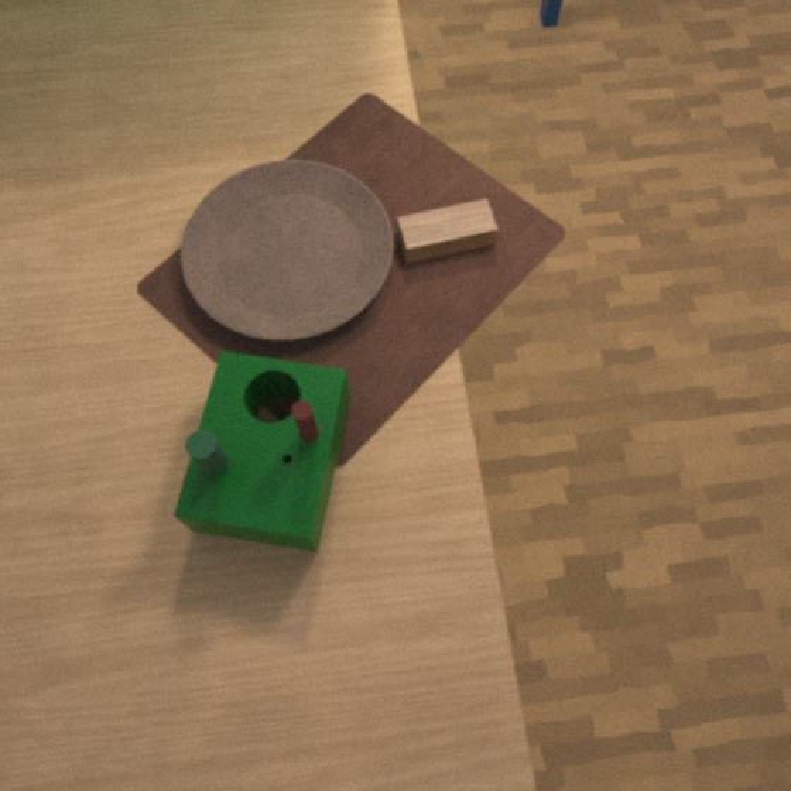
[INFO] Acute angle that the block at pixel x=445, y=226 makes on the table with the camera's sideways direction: 14 deg
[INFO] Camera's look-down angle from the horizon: 68 deg
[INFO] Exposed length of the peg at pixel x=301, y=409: 5.9 centimeters
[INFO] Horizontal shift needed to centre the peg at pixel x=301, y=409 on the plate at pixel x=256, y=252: 23.1 centimeters
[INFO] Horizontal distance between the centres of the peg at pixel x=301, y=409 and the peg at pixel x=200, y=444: 8.6 centimeters
